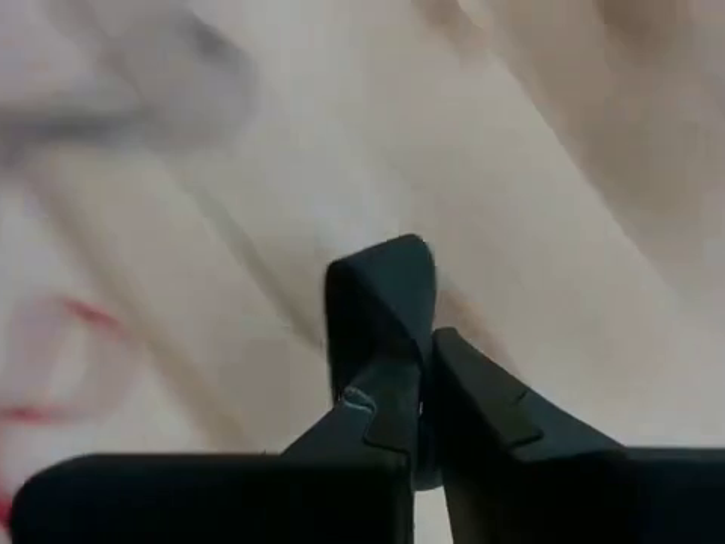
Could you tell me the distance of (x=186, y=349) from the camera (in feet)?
0.476

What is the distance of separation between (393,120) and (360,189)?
2.0cm

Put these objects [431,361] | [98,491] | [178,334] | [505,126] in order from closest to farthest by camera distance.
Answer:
[98,491]
[431,361]
[505,126]
[178,334]

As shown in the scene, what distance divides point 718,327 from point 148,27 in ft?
0.559

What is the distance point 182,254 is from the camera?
5.57 inches

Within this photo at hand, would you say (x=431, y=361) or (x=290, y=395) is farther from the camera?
(x=290, y=395)

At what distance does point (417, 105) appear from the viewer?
0.126m

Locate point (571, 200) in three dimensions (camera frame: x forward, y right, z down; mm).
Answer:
(123, 54, -18)

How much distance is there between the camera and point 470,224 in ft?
0.420

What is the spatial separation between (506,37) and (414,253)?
5.9cm

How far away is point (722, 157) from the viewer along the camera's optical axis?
0.382 feet

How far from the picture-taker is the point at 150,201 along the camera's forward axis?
141mm

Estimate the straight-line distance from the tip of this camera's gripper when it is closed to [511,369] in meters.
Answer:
0.034

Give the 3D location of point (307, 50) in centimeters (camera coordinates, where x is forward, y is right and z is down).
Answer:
(12.9, -1.4, -5.8)

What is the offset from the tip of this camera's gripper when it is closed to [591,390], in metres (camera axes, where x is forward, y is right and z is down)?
(0.020, 0.046, 0.014)

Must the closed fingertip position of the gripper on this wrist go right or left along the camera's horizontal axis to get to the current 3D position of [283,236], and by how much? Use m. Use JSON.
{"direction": "left", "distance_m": 0.037}

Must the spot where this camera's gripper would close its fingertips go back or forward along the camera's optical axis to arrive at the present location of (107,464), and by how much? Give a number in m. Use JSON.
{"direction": "back", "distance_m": 0.074}

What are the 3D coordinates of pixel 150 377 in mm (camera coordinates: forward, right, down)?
(148, -63, 31)

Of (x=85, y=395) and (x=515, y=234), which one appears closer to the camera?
(x=515, y=234)

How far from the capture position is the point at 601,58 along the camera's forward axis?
11.8cm

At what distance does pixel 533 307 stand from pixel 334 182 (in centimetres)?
6.3

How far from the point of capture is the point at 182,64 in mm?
135

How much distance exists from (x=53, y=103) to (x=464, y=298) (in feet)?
0.419

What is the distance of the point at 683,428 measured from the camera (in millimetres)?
126

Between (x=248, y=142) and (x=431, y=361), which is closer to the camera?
(x=431, y=361)

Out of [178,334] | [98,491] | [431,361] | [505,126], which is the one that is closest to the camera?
[98,491]

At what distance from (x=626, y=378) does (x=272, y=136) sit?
11.4 centimetres
